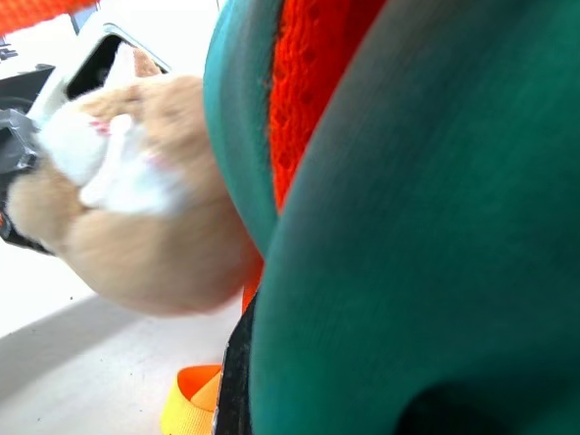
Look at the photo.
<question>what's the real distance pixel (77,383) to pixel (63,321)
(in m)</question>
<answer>0.073 m.</answer>
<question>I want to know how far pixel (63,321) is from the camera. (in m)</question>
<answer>0.309 m.</answer>
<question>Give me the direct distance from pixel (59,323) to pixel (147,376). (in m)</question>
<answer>0.109 m.</answer>
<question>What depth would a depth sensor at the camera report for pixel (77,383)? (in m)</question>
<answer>0.255 m.</answer>
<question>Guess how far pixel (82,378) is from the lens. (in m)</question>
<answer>0.258 m.</answer>
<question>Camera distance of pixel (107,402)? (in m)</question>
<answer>0.240 m.</answer>
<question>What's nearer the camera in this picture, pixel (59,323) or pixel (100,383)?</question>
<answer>Pixel (100,383).</answer>
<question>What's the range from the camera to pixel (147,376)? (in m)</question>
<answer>0.253 m.</answer>
